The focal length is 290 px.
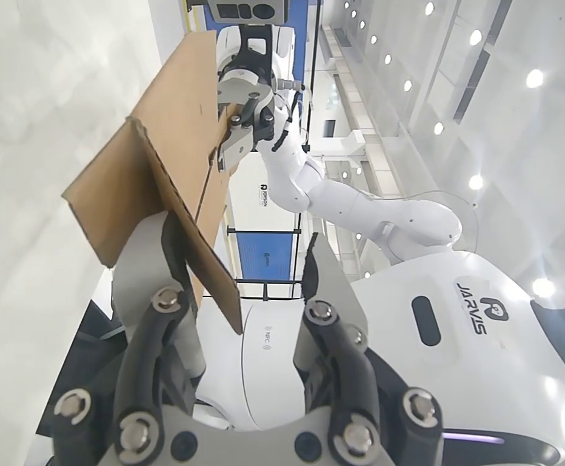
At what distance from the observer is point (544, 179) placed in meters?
3.683

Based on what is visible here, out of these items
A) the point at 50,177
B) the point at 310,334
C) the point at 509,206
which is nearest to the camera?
the point at 310,334

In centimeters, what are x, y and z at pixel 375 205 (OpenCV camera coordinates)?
(18.4, -5.4, 60.2)

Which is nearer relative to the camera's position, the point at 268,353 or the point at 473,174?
the point at 268,353

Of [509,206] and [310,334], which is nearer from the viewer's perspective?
[310,334]

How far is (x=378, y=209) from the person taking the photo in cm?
60.0

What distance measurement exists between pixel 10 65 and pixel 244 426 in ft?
1.781

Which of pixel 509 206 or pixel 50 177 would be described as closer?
pixel 50 177

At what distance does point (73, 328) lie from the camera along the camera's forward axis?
0.321 metres

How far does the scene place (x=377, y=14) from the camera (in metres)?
6.258

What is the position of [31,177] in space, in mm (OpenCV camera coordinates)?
(-247, -55, 256)

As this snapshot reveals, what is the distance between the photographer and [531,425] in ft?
1.034

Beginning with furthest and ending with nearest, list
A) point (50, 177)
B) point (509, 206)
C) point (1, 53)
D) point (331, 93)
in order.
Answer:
point (331, 93)
point (509, 206)
point (50, 177)
point (1, 53)

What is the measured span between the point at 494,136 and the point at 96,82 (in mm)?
5180

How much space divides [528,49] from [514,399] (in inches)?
195.92

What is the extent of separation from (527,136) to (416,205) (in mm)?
4465

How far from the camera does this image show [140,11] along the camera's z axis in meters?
0.474

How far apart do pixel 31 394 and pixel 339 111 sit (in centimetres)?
712.5

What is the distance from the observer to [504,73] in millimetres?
4022

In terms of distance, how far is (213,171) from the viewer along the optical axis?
22.4cm

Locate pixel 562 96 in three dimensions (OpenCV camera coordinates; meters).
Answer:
(3.173, -1.545, 3.392)

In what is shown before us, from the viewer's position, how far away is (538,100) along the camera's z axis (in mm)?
3658

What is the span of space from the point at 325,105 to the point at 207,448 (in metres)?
7.205
